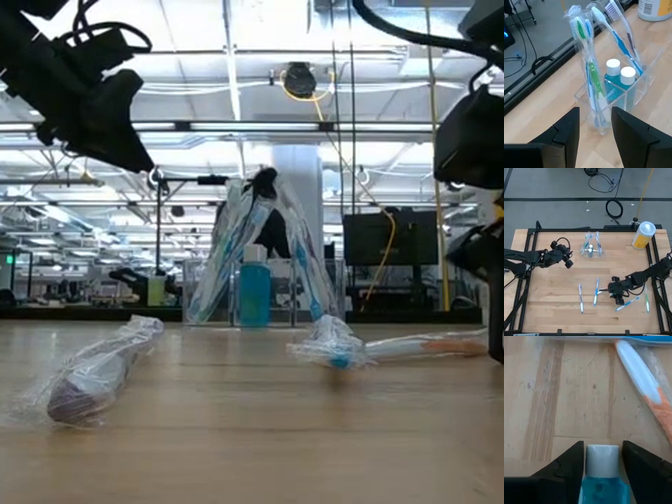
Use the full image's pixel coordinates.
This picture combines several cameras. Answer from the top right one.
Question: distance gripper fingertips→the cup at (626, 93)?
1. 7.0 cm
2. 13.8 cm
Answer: 2

